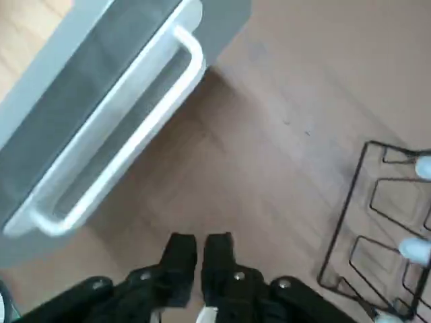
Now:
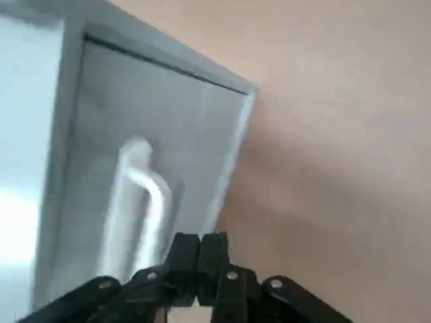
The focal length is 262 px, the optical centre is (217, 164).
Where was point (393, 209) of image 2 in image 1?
[232, 121]
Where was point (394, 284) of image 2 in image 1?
[213, 187]
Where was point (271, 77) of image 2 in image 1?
out of view
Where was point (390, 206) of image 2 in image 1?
[231, 117]
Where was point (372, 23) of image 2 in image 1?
out of view
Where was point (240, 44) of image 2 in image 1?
out of view
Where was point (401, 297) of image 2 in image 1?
[214, 200]
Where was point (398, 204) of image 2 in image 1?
[237, 117]
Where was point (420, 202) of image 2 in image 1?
[253, 119]
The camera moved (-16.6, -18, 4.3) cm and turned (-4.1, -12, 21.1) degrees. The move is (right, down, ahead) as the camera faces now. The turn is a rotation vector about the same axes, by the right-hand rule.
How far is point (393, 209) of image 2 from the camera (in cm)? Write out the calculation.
In image 1: (232, 121)
Lens distortion: small
Corrected for the turn = (232, 121) rotated by (4.1, 12, -21.1) degrees = (267, 87)
Disparity in x = 267 - 393 = -126 px
Pixels from centre = 267 - 217 = 50 px
Depth = (focal length × move right - pixels from centre × move ahead) / disparity = (262 × (-16.6) - 50 × 4.3) / (-126) = (-4349.2 - 215) / (-126) = -4564.2 / (-126) = 36.2 cm
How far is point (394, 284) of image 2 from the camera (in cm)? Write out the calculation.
In image 1: (213, 187)
Lens distortion: small
Corrected for the turn = (213, 187) rotated by (4.1, 12, -21.1) degrees = (273, 159)
Disparity in y = 159 - 284 = -125 px
Pixels from centre = 159 - 164 = -5 px
Depth = (focal length × move down - pixels from centre × move ahead) / disparity = (262 × (-18) - (-5) × 4.3) / (-125) = (-4716 - (-21.5)) / (-125) = -4694.5 / (-125) = 37.6 cm
